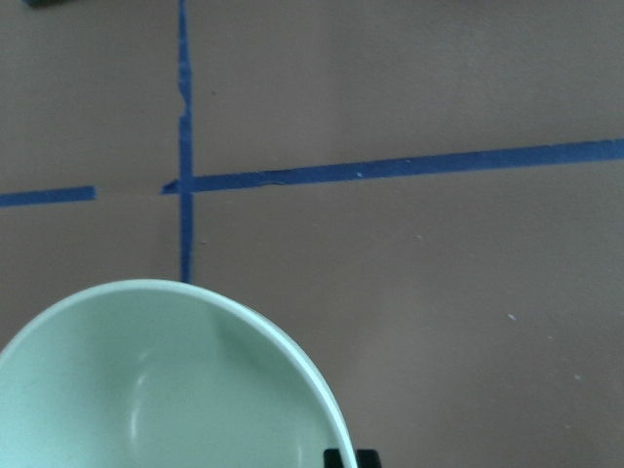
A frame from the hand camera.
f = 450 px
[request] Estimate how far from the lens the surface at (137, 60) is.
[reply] Approximately 309 mm
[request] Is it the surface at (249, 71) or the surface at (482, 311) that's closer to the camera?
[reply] The surface at (482, 311)
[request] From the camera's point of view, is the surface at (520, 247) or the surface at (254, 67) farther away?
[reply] The surface at (254, 67)
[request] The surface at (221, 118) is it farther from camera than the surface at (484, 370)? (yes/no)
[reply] Yes
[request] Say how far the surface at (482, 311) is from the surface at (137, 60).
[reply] Approximately 272 mm
